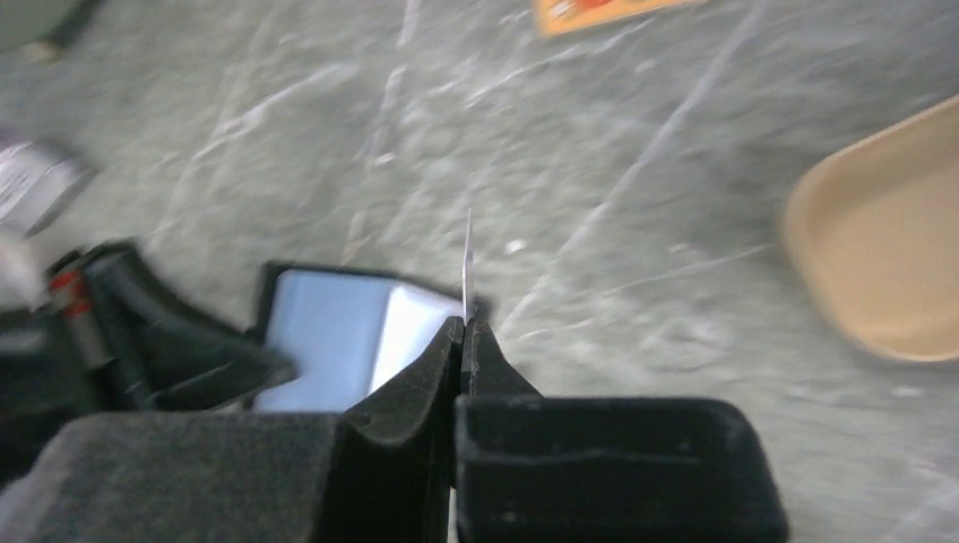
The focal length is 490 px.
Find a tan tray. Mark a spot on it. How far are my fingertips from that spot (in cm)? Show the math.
Where the fingertips would meet: pixel (469, 330), depth ≈ 14.9 cm
Tan tray: pixel (870, 225), depth ≈ 25.0 cm
Forward = object depth − fingertip depth = 25.0 − 14.9 = 10.1 cm
Right of the fingertips ≈ 20.2 cm
Down from the fingertips ≈ -4.1 cm
Straight-line distance = √(forward² + right² + down²) = √(10.1² + 20.2² + (-4.1)²) = 23.0 cm
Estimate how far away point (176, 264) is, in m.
0.41
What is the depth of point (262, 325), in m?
0.30
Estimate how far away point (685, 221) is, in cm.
28.2
